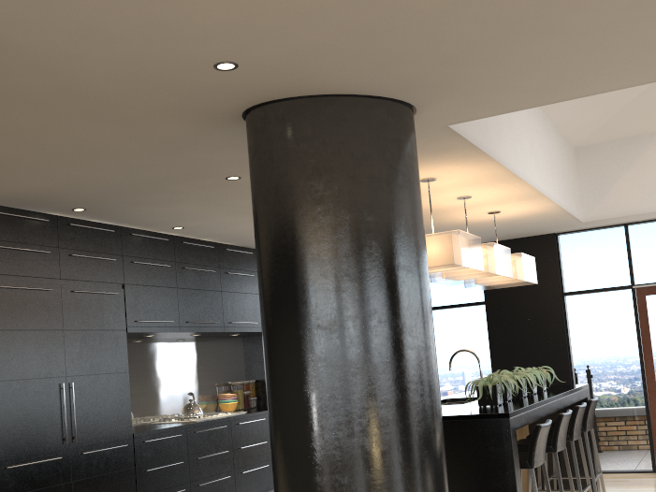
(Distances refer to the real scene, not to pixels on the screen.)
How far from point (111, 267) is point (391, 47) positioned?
3868 millimetres

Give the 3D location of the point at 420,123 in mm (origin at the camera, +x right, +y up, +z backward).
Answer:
(512, 673, -4618)

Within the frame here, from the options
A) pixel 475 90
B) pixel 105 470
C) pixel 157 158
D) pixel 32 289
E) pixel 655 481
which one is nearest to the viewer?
pixel 475 90

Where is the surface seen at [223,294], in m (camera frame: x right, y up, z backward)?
(-1.02, -0.47, -8.03)

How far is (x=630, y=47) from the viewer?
3.70 meters

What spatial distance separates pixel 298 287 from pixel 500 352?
6.24 metres

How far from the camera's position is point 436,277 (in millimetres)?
6251

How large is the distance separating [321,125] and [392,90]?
1.26ft

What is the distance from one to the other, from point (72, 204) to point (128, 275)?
108 centimetres

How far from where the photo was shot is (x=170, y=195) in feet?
19.2

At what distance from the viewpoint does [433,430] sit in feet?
13.0

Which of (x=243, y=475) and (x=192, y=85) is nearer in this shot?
(x=192, y=85)

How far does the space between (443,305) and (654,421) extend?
272cm

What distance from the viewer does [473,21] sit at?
10.7 ft

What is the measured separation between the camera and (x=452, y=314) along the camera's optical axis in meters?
10.0

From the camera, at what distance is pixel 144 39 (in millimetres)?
3169

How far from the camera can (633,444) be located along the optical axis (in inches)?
354

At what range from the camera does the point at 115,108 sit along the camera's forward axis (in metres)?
3.93

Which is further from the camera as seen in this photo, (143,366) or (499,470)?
(143,366)

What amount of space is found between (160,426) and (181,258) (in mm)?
1514

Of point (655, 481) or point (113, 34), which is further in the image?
point (655, 481)

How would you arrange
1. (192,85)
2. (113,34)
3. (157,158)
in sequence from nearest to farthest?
1. (113,34)
2. (192,85)
3. (157,158)

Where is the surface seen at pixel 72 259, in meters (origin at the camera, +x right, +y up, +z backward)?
(-1.93, -0.10, -6.23)
